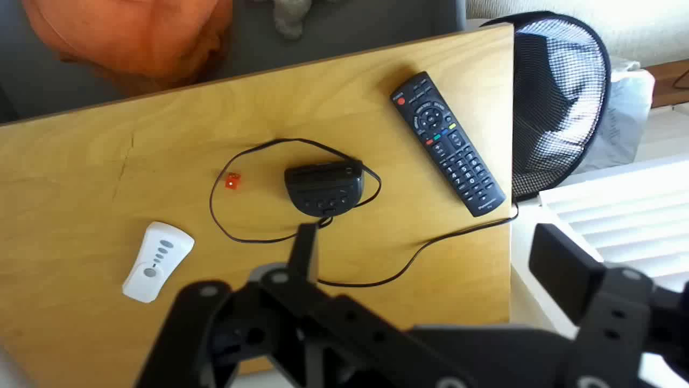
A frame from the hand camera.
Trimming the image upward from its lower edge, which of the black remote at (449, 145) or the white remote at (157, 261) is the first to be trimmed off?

the white remote

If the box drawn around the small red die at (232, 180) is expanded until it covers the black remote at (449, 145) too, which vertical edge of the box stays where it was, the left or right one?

left

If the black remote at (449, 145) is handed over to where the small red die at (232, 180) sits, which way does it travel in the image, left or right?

left

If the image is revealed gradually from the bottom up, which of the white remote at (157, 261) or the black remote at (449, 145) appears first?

the white remote

